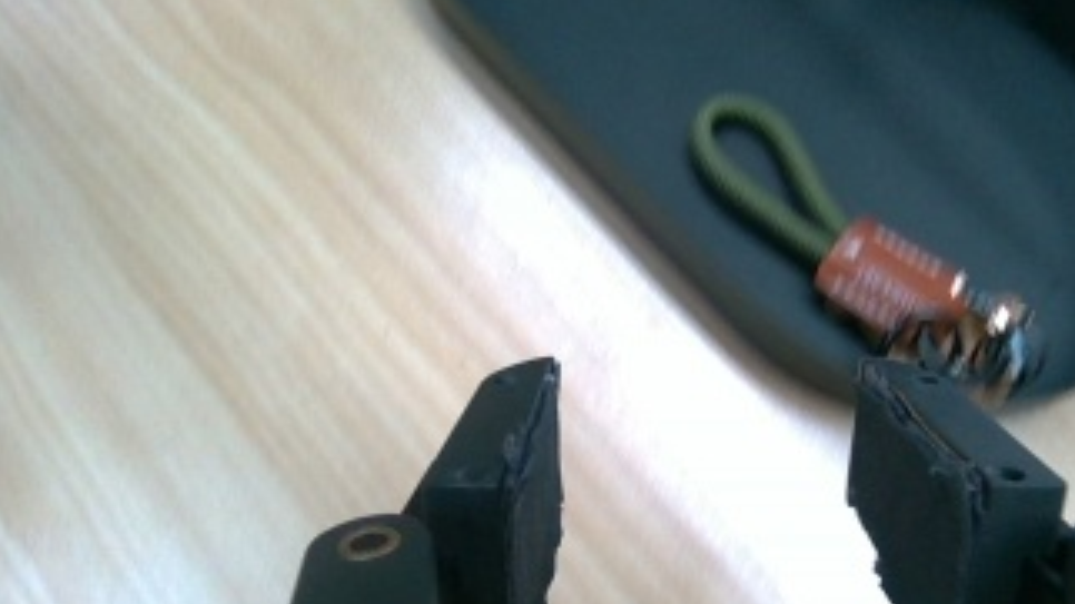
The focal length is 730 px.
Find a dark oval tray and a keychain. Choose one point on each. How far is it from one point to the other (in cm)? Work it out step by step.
Dark oval tray: pixel (999, 101), depth ≈ 23.5 cm
Keychain: pixel (936, 322), depth ≈ 19.7 cm
Difference in the image plane ≈ 8.3 cm
Depth difference = 23.5 - 19.7 = 3.8 cm
Total distance = √(difference in the image plane² + depth difference²) = √(8.3² + 3.8²) = 9.1 cm
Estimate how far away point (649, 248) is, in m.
0.224
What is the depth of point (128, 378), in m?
0.216
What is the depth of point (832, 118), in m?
0.235
